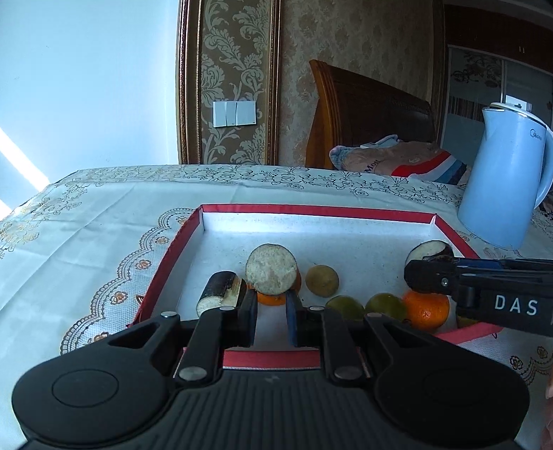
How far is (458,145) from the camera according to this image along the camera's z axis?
9.113 ft

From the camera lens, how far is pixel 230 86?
0.822 m

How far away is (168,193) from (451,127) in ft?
12.031

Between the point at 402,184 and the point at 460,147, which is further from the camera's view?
the point at 460,147

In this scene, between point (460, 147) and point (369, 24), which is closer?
point (369, 24)

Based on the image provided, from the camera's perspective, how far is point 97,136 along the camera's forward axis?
0.648 metres

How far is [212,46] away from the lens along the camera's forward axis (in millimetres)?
709

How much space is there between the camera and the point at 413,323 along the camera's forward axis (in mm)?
182

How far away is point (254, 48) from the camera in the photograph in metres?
0.811

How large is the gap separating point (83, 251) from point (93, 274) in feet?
0.188

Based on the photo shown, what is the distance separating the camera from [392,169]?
98.6 cm

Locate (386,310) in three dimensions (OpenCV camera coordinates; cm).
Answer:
(8.2, 6.3, 17.9)

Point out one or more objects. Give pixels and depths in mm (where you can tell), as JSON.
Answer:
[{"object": "red-rimmed tray", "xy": [309, 209], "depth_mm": 317}, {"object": "patterned tablecloth", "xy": [97, 223], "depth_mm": 327}, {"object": "dark eggplant chunk", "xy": [272, 269], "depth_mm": 155}, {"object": "light blue kettle", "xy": [503, 180]}]

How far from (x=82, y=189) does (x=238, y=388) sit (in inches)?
22.28

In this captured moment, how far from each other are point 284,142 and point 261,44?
45.6cm

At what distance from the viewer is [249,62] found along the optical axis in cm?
82.7

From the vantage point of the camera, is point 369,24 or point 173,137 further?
point 369,24

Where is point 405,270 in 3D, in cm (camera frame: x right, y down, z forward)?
(9.1, 3.1, 17.0)
